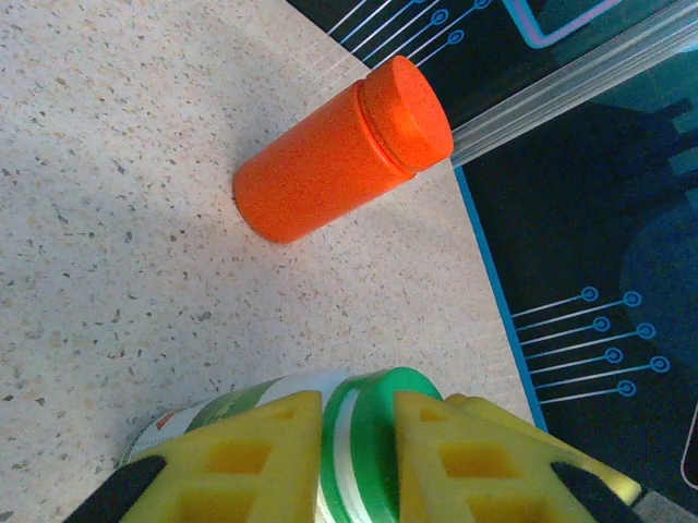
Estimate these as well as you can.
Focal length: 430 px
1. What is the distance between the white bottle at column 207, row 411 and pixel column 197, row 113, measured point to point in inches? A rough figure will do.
7 inches
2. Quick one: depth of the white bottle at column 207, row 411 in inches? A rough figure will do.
5 inches
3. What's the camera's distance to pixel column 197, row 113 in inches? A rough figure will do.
9 inches
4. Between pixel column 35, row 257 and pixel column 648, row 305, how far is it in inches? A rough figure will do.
21 inches
